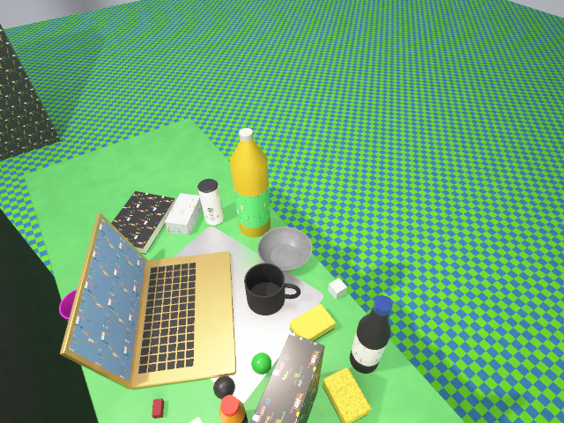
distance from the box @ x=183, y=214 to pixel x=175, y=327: 31.5 cm
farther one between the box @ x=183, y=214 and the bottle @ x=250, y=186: the box
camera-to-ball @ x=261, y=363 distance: 76.3 cm
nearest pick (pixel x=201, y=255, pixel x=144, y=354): pixel x=144, y=354
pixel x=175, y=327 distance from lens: 84.8 cm
